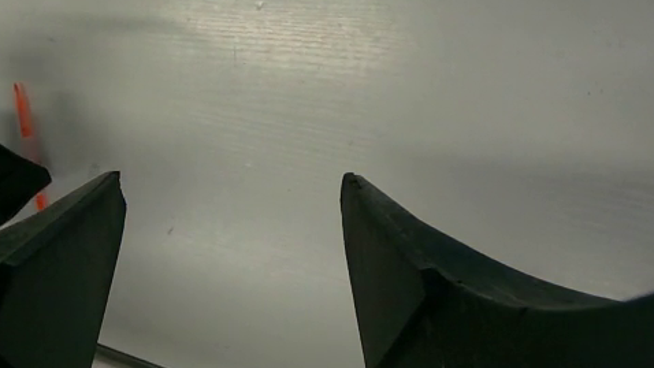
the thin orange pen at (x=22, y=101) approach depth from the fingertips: 212mm
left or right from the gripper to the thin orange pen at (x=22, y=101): left
